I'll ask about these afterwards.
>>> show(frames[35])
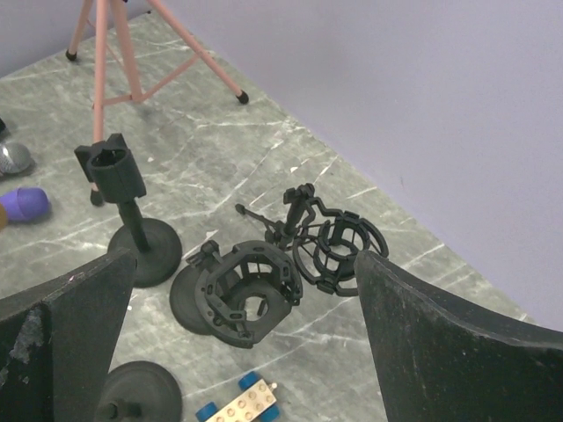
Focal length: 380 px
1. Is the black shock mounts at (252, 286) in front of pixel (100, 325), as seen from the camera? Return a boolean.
false
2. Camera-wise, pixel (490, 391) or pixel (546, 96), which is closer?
pixel (490, 391)
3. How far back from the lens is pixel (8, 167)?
57 centimeters
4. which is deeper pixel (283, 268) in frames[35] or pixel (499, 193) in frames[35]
pixel (499, 193) in frames[35]
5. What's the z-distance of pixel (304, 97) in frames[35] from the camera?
71 centimeters
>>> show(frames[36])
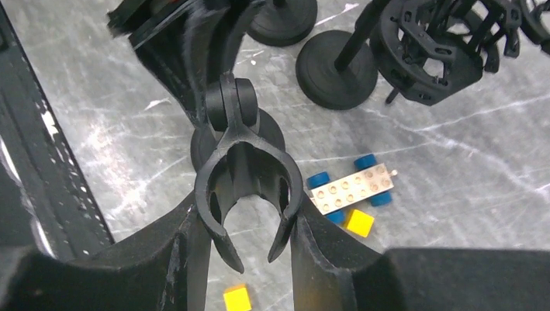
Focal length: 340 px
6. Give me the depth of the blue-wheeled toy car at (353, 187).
40 centimeters
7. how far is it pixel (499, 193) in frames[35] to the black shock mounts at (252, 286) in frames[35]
38 centimeters
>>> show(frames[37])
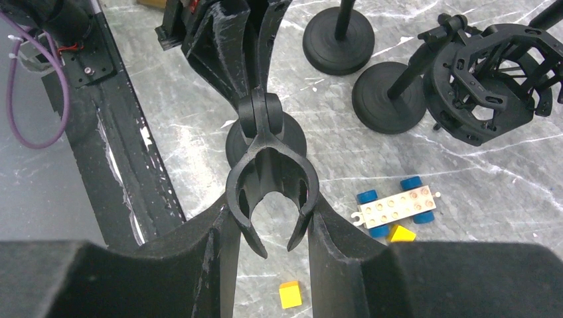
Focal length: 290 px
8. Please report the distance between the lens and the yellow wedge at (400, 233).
38 centimeters
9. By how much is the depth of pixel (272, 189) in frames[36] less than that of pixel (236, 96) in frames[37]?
12 centimeters
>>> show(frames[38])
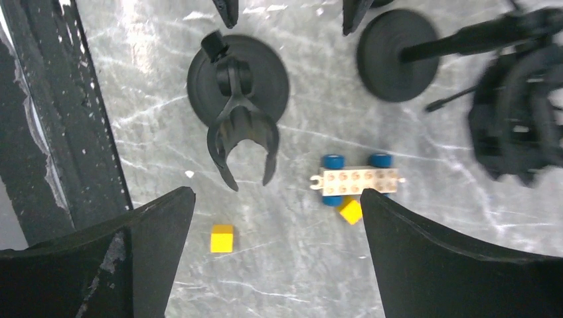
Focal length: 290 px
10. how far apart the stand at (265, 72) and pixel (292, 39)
5 centimeters
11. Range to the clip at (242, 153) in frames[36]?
12 centimeters
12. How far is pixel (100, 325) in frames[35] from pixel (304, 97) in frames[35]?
65 centimeters
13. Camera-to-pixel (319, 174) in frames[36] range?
41 centimeters
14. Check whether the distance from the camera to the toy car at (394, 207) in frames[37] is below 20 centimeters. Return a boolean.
false
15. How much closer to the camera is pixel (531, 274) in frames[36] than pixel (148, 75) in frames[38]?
28 centimeters
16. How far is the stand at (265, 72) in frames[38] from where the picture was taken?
33 centimeters
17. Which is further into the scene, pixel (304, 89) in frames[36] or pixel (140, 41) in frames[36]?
pixel (304, 89) in frames[36]
